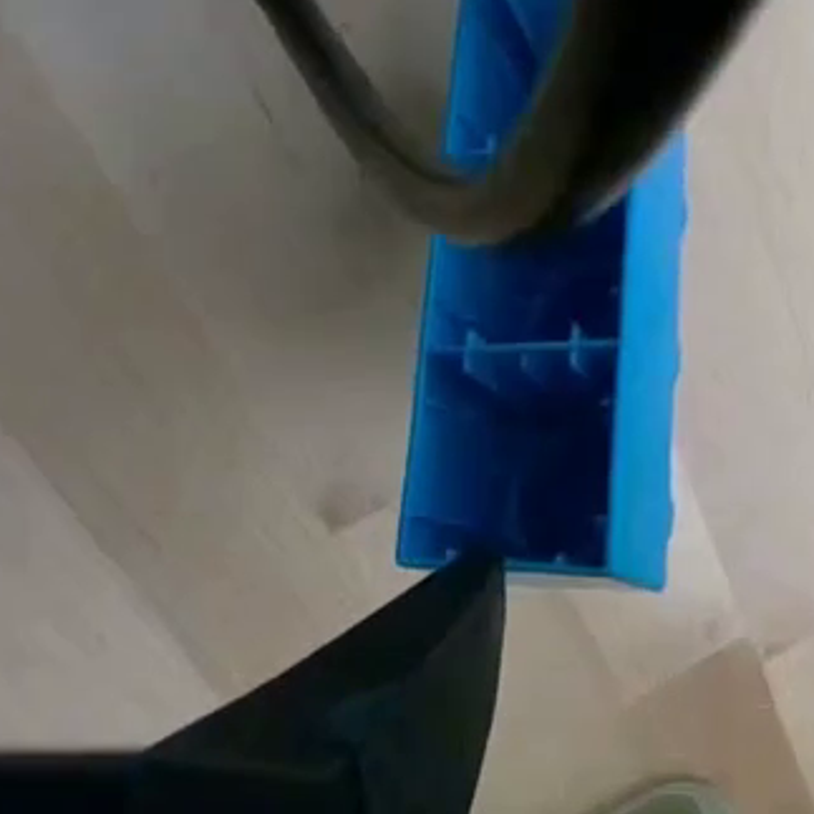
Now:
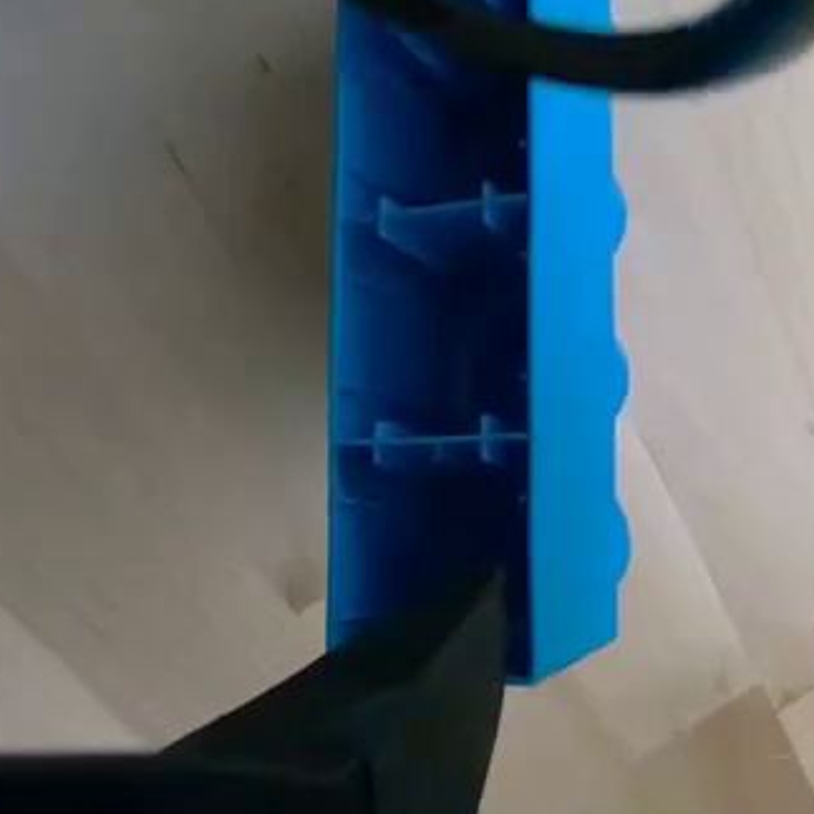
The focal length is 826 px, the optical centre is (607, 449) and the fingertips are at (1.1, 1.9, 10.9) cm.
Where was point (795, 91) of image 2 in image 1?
[805, 86]
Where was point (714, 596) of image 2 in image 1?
[710, 548]
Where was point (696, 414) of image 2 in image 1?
[708, 375]
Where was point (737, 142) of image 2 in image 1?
[754, 128]
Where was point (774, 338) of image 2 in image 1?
[780, 312]
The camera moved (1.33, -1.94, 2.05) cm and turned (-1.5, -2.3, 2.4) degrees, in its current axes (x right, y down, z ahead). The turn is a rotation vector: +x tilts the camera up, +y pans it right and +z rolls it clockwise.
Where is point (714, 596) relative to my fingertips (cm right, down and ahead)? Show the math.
Same point in image 1: (710, 548)
Lens distortion: small
Without the rotation = (710, 548) rotated by (1.5, 2.3, -2.4) degrees = (747, 522)
Parallax in y = 522 − 596 = -74 px
Pixels from centre = 522 − 449 = 73 px
Depth = (focal length × move down − pixels from centre × move ahead) ÷ parallax = (826 × (-1.94) − 73 × 2.05) ÷ (-74) = (-1602.44 − 149.65) ÷ (-74) = -1752.09 ÷ (-74) = 23.7 cm
Right of the camera = (x − centre x) × depth ÷ focal length = (714 − 607) × 23.7 ÷ 826 = 3.1 cm
Down from the camera = (y − centre y) × depth ÷ focal length = (596 − 449) × 23.7 ÷ 826 = 4.2 cm
Offset = (right, down, depth) − fingertips = (3.1, 4.2, 23.7) − (1.1, 1.9, 10.9) = (2.0, 2.3, 12.8) cm
Between the fingers? no
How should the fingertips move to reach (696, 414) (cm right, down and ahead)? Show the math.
Same point in image 1: (708, 375)
Lens distortion: small
Without the rotation = (708, 375) rotated by (1.5, 2.3, -2.4) degrees = (738, 348)
Parallax in y = 348 − 414 = -66 px
Pixels from centre = 348 − 449 = -101 px
Depth = (focal length × move down − pixels from centre × move ahead) ÷ parallax = (826 × (-1.94) − (-101) × 2.05) ÷ (-66) = (-1602.44 − (-207.05)) ÷ (-66) = -1395.39 ÷ (-66) = 21.1 cm
Right of the camera = (x − centre x) × depth ÷ focal length = (696 − 607) × 21.1 ÷ 826 = 2.3 cm
Down from the camera = (y − centre y) × depth ÷ focal length = (414 − 449) × 21.1 ÷ 826 = -0.9 cm
Offset = (right, down, depth) − fingertips = (2.3, -0.9, 21.1) − (1.1, 1.9, 10.9) = (1.2, -2.8, 10.2) cm
Between the fingers? no
